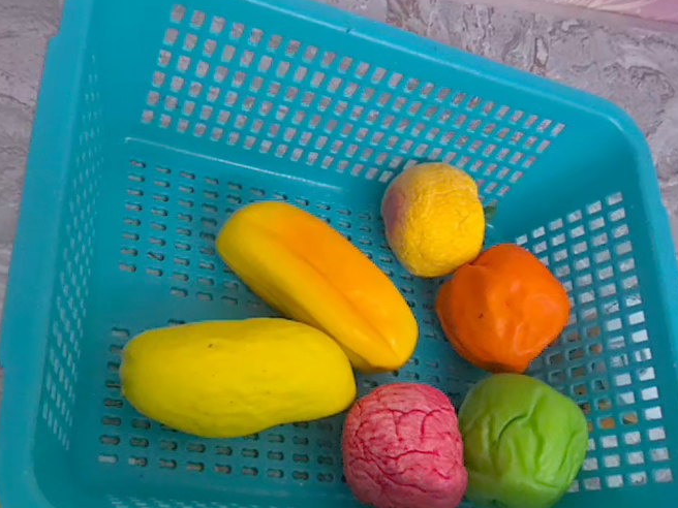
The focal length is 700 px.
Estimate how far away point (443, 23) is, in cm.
55.8
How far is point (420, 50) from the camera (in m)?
0.383
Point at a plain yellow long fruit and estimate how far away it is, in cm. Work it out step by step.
Location: (238, 379)
Endpoints: (121, 386), (352, 370)
Apparent size = √((352 − 121)² + (386 − 370)²) = 232 px
Real size ≈ 12.0 cm
Depth = focal length × real size ÷ apparent size = 700 × 12.0 ÷ 232 = 36.2 cm
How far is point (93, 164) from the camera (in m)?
0.361
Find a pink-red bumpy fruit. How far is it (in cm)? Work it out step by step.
Location: (403, 451)
Endpoints: (343, 459), (462, 446)
Apparent size = √((462 − 343)² + (459 − 446)²) = 120 px
Real size ≈ 6.1 cm
Depth = focal length × real size ÷ apparent size = 700 × 6.1 ÷ 120 = 35.6 cm
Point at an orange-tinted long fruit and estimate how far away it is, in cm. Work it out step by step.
Location: (315, 281)
Endpoints: (232, 214), (412, 351)
Apparent size = √((412 − 232)² + (351 − 214)²) = 226 px
Real size ≈ 12.4 cm
Depth = focal length × real size ÷ apparent size = 700 × 12.4 ÷ 226 = 38.4 cm
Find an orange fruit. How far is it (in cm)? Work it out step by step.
Location: (501, 307)
Endpoints: (458, 352), (545, 265)
Apparent size = √((545 − 458)² + (352 − 265)²) = 123 px
Real size ≈ 6.8 cm
Depth = focal length × real size ÷ apparent size = 700 × 6.8 ÷ 123 = 38.7 cm
